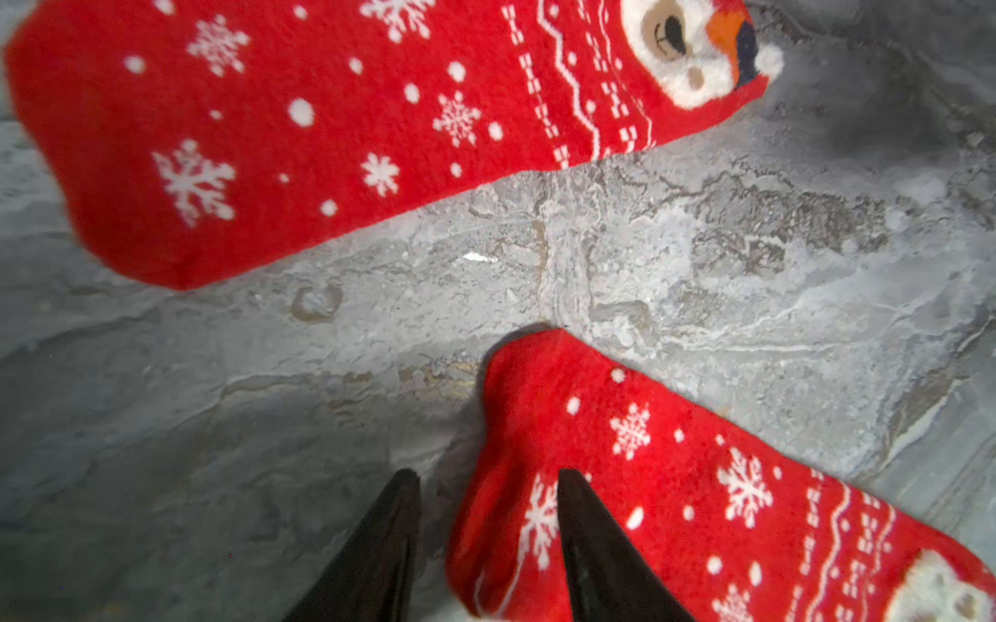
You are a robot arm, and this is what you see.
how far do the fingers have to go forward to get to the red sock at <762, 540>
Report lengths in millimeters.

12 mm

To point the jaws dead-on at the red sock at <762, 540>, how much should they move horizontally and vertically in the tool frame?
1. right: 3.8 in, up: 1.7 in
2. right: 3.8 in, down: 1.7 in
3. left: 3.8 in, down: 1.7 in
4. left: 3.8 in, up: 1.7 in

2

